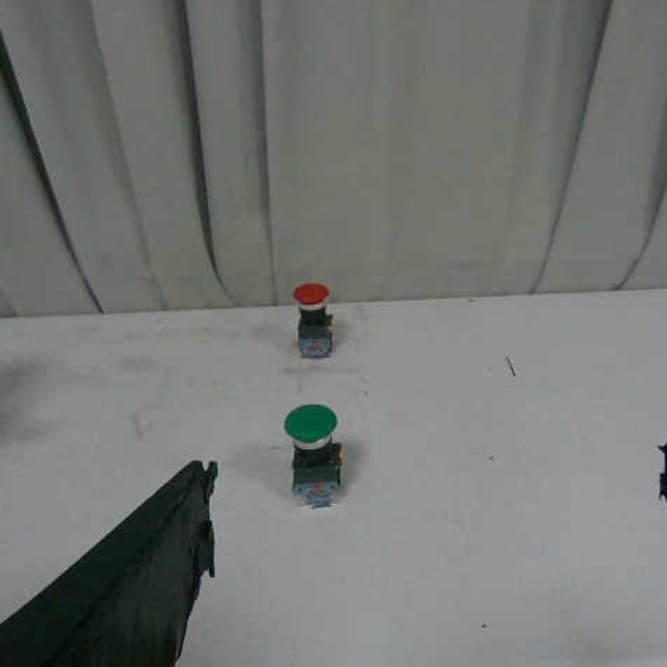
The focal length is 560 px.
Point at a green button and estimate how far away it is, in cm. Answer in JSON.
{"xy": [309, 423], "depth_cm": 41.2}
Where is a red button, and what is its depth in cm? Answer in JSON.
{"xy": [309, 293], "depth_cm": 58.6}
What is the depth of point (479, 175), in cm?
62.1
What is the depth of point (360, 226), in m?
0.65
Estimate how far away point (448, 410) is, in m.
0.53
